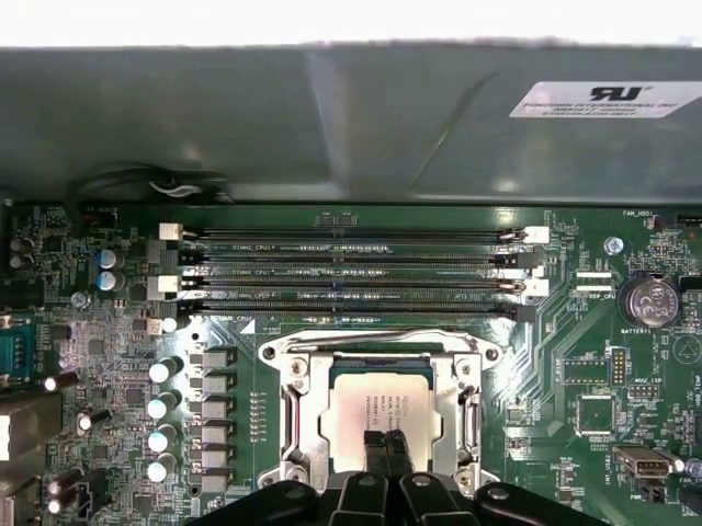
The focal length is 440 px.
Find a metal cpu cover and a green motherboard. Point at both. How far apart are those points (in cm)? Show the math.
Metal cpu cover: at (430, 400), depth ≈ 17.7 cm
Green motherboard: at (588, 304), depth ≈ 18.4 cm
Gap across the image ≈ 7.9 cm
Depth gap = 18.4 - 17.7 = 0.7 cm
Straight-line distance = √(gap across the image² + depth gap²) = √(7.9² + 0.7²) = 7.9 cm
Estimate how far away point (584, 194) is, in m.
0.168
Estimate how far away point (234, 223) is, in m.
0.184
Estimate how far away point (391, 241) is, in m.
0.183
